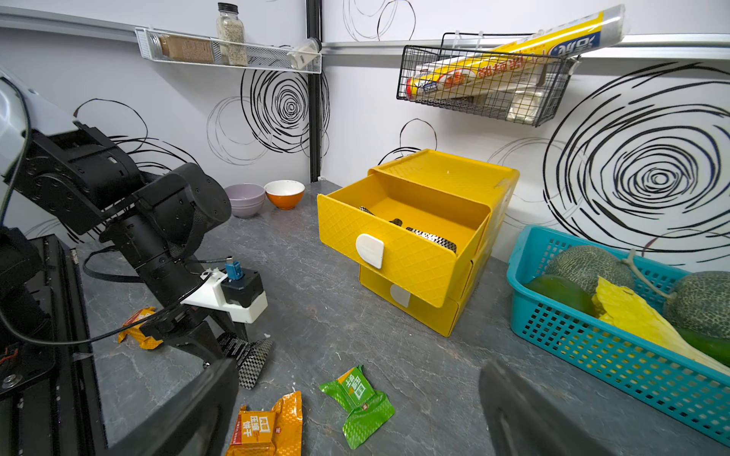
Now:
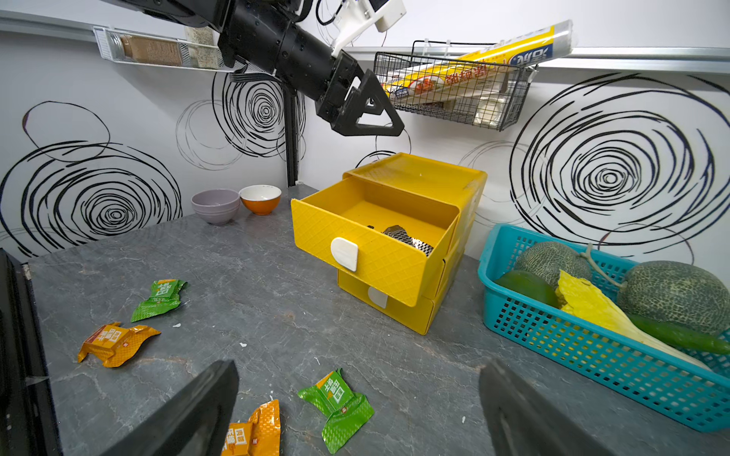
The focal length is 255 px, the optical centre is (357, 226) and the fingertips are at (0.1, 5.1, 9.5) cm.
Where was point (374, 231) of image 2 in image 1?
[401, 229]
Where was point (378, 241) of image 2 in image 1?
[405, 238]
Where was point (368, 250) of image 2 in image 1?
[394, 248]
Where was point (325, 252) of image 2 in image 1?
[349, 248]
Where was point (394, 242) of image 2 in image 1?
[422, 240]
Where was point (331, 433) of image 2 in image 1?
[352, 429]
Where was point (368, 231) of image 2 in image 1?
[395, 228]
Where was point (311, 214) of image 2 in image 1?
[337, 209]
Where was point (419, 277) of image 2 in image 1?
[448, 277]
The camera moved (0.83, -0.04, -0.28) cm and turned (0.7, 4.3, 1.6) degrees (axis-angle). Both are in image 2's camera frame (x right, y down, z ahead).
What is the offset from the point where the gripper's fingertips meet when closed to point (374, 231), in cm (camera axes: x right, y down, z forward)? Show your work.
Match in image 1: (401, 229)
Lens distortion: small
Without the rotation = (401, 229) rotated by (-0.7, -4.3, -1.6) degrees = (382, 231)
Shift in x = 382 - 374 = 8 px, too small to triangulate
Depth ≈ 26.9 cm
Right of the camera = (x - centre x) · depth / focal length = (374 - 357) · 26.9 / 255 = 1.8 cm
Down from the camera = (y - centre y) · depth / focal length = (231 - 226) · 26.9 / 255 = 0.5 cm
Offset = (right, down, depth) - fingertips = (1.8, 0.5, 26.9) - (0.1, 5.1, 9.5) = (1.7, -4.6, 17.4) cm
Between the fingers? no
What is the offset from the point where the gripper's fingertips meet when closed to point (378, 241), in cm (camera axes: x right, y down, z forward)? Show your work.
Match in image 1: (405, 238)
Lens distortion: small
Without the rotation = (405, 238) rotated by (-0.7, -4.3, -1.6) degrees = (386, 240)
Shift in x = 386 - 378 = 8 px, too small to triangulate
Depth ≈ 27.0 cm
Right of the camera ≈ 2.2 cm
Down from the camera ≈ 1.4 cm
Offset = (right, down, depth) - fingertips = (2.2, 1.4, 27.0) - (0.1, 5.1, 9.5) = (2.1, -3.7, 17.5) cm
Between the fingers? no
